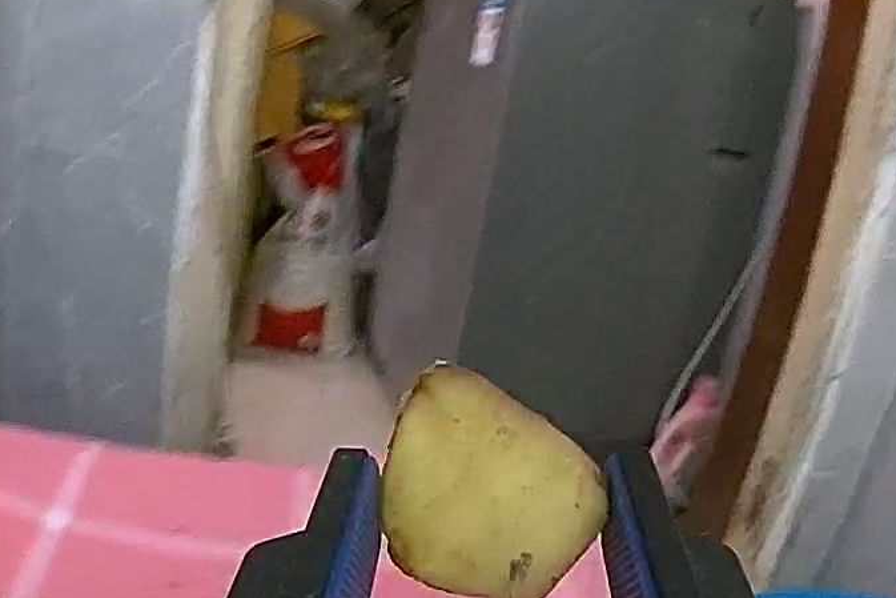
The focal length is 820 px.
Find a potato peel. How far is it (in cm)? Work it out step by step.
Position in the image: (490, 508)
Edges: (423, 584), (536, 413)
Size in the image = √((536 − 423)² + (584 − 413)²) = 205 px
Physical size ≈ 3.0 cm
Depth = focal length × physical size ÷ size in the image = 820 × 3.0 ÷ 205 = 12.0 cm
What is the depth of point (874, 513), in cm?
94.9
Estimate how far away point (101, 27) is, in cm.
62.2
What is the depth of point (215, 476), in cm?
36.1
